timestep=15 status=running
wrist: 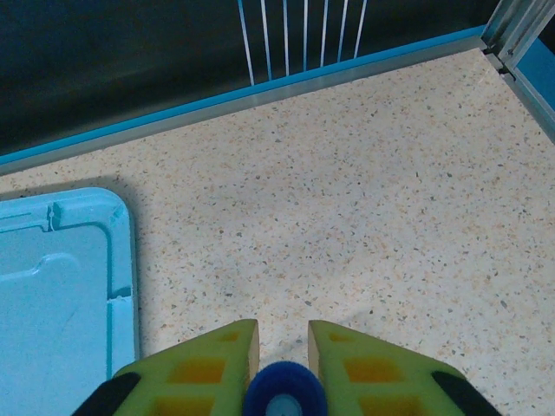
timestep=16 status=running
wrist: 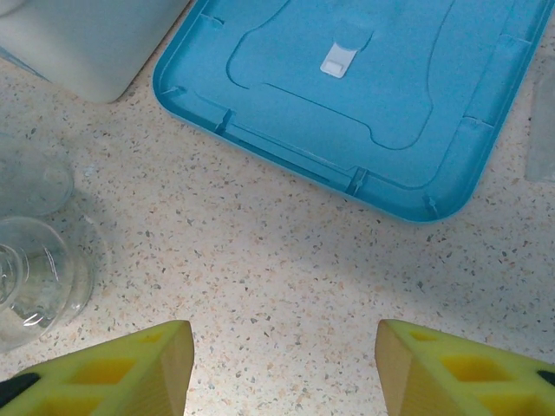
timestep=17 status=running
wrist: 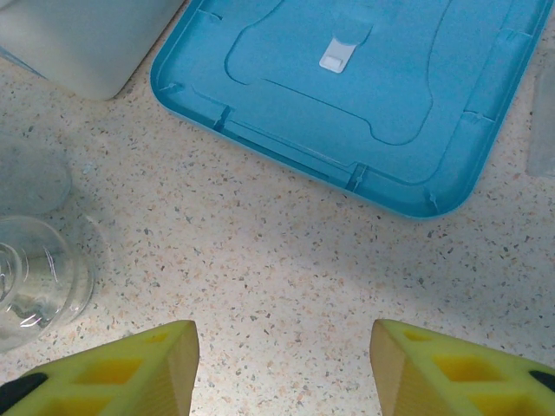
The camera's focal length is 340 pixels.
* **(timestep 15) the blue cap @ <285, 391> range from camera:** 6 centimetres
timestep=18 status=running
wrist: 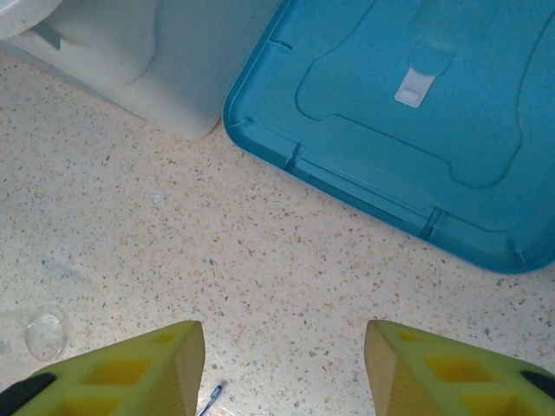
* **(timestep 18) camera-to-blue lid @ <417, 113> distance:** 24 centimetres
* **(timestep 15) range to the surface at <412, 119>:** 30 centimetres
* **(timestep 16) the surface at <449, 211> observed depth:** 22 centimetres
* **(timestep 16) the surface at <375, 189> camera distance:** 23 centimetres
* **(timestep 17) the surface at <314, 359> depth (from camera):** 21 centimetres
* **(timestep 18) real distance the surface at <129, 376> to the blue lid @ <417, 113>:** 24 centimetres
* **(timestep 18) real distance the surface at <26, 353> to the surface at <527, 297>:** 37 centimetres
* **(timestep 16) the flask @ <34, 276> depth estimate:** 20 centimetres
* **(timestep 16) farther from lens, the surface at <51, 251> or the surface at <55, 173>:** The surface at <55, 173>
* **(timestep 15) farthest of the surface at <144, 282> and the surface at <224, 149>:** The surface at <224, 149>
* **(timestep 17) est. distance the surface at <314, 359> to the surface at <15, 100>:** 31 centimetres
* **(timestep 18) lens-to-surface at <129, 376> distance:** 7 centimetres
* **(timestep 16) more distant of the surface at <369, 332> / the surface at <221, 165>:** The surface at <221, 165>
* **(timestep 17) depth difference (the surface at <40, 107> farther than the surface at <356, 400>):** 7 centimetres
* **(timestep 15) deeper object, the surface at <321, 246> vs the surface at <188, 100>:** The surface at <188, 100>
